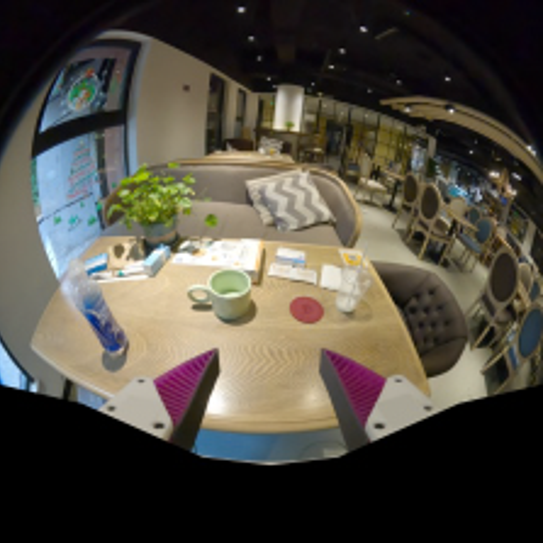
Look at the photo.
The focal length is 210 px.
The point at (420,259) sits 231cm from the camera.
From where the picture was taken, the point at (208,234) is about 123cm away.
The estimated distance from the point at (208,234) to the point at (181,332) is 87cm.
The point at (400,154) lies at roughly 496cm from the camera.
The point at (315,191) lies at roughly 140cm from the camera.
